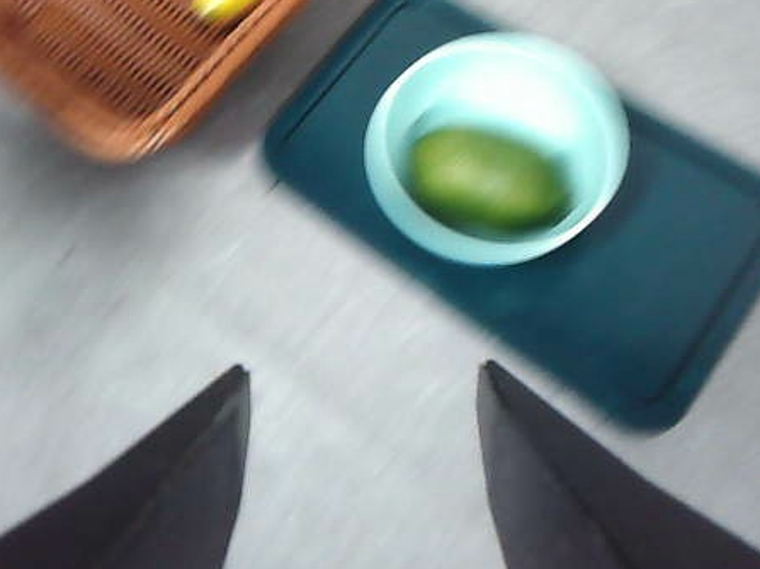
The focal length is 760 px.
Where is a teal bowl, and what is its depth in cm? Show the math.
Location: (551, 92)
Edges: (412, 64), (578, 230)
Span in the image = √((578 − 412)² + (230 − 64)²) = 235 px
Actual span ≈ 12.0 cm
Depth = focal length × actual span / span in the image = 760 × 12.0 / 235 = 38.8 cm
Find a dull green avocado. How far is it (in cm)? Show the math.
Location: (488, 180)
Edges: (406, 158), (564, 211)
Span in the image = √((564 − 406)² + (211 − 158)²) = 167 px
Actual span ≈ 8.3 cm
Depth = focal length × actual span / span in the image = 760 × 8.3 / 167 = 37.8 cm
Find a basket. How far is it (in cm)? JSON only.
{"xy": [90, 5], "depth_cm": 48.4}
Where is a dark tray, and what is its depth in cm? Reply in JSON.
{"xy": [689, 291], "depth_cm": 39.6}
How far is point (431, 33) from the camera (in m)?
0.466
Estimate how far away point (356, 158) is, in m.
0.441
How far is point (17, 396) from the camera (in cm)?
41.0
